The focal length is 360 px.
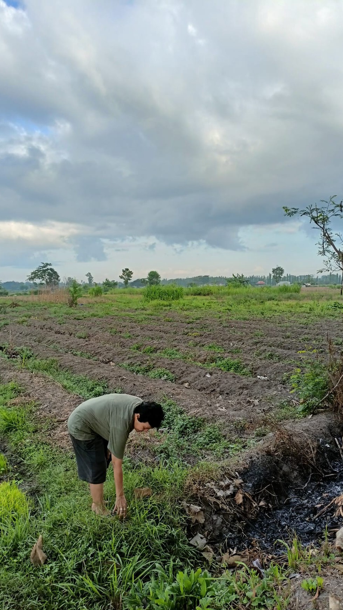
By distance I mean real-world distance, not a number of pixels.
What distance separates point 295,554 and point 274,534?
0.49 metres

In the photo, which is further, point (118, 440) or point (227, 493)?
point (227, 493)

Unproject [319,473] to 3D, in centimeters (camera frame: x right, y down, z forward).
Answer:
(156, 177, 381)

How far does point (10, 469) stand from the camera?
155 inches

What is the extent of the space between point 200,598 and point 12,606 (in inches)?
47.1

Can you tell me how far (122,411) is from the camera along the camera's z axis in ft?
9.07

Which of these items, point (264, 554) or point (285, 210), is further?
point (285, 210)

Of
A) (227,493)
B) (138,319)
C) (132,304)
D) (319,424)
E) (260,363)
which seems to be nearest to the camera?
(227,493)

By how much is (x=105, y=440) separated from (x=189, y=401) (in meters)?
2.52

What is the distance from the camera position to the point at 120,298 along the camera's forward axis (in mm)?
29297

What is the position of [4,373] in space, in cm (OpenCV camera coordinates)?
(-335, 137, 725)

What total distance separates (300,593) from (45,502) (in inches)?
84.4

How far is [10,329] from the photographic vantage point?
13156mm

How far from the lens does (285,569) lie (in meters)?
2.63

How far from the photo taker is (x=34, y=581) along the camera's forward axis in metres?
2.41

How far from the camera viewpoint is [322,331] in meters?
11.1

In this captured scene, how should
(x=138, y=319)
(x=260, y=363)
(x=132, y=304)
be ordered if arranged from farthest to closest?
(x=132, y=304) > (x=138, y=319) > (x=260, y=363)

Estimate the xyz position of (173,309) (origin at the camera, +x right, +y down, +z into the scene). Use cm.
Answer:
(11, 24, 1953)

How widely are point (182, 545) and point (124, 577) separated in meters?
0.51

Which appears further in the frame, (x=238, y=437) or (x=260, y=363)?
(x=260, y=363)

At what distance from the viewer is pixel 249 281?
36.1m

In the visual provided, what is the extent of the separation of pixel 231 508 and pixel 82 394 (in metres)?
3.51

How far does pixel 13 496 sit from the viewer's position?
10.5ft
